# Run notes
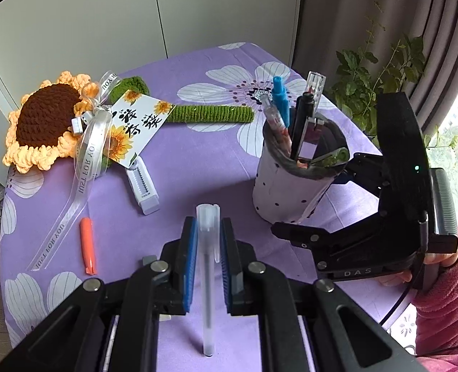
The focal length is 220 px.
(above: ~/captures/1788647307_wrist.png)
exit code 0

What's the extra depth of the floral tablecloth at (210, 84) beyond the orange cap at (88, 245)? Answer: 15.6 centimetres
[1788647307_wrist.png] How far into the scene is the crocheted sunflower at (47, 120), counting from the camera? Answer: 22.5 centimetres
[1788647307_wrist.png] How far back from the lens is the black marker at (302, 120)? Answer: 12.8 centimetres
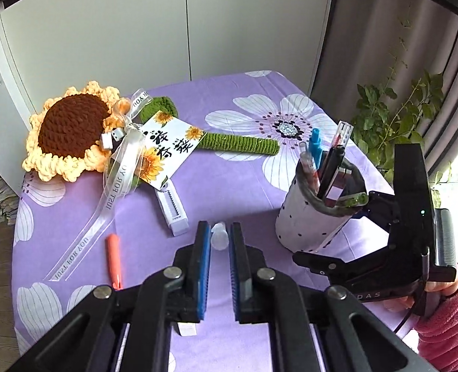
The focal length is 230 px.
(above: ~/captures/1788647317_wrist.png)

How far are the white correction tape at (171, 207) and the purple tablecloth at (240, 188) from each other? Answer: 9.3 centimetres
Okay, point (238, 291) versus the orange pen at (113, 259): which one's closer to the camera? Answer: Point (238, 291)
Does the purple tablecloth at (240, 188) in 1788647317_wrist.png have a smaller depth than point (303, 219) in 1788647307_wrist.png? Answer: No
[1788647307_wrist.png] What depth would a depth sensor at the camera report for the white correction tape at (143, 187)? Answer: 23.2 centimetres
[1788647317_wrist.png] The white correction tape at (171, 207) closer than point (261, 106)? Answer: Yes
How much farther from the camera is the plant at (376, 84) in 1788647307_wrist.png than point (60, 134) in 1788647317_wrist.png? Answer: 22.1 centimetres
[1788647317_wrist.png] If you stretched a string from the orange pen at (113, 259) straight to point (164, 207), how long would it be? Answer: 8.6 centimetres
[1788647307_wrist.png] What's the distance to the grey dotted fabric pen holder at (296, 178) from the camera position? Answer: 15.0 centimetres
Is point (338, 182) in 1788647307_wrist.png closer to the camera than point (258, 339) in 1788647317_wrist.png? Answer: No
